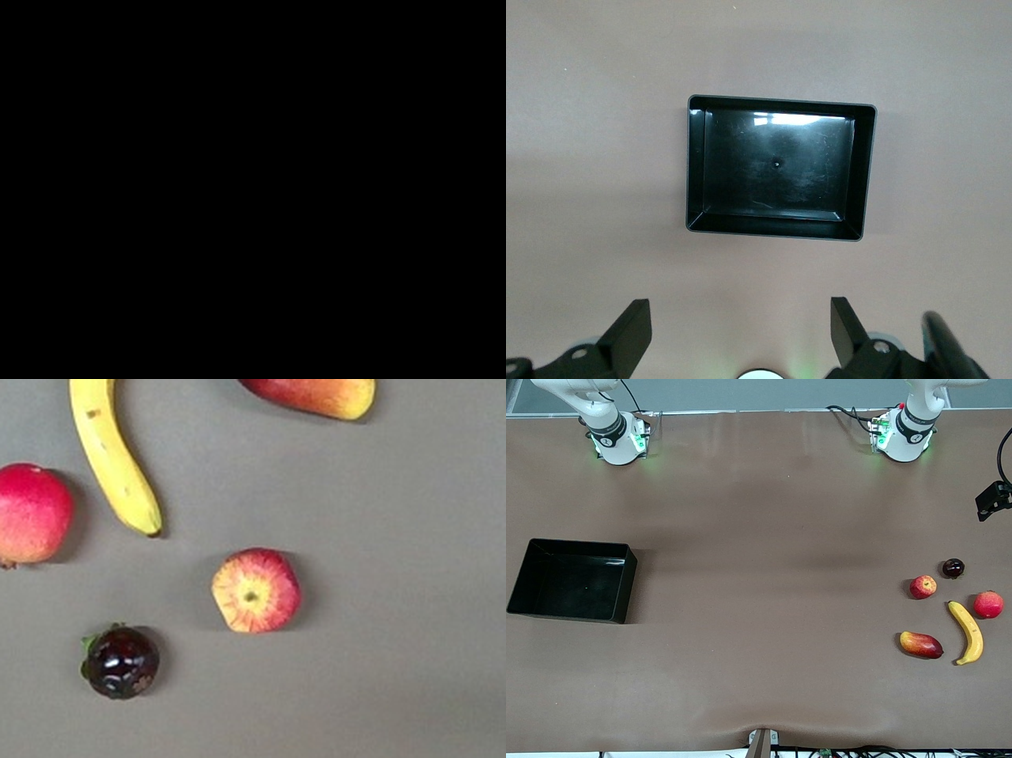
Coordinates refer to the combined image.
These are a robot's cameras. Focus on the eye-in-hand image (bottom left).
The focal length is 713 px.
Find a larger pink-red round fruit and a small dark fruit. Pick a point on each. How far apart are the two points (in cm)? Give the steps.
Larger pink-red round fruit: pixel (22, 513), depth ≈ 54.4 cm
Small dark fruit: pixel (123, 659), depth ≈ 57.2 cm
Gap across the image ≈ 13.6 cm
Depth gap = 57.2 - 54.4 = 2.8 cm
Total distance = √(gap across the image² + depth gap²) = √(13.6² + 2.8²) = 13.9 cm
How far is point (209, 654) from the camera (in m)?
0.614
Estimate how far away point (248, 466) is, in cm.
58.8
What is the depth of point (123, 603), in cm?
61.5
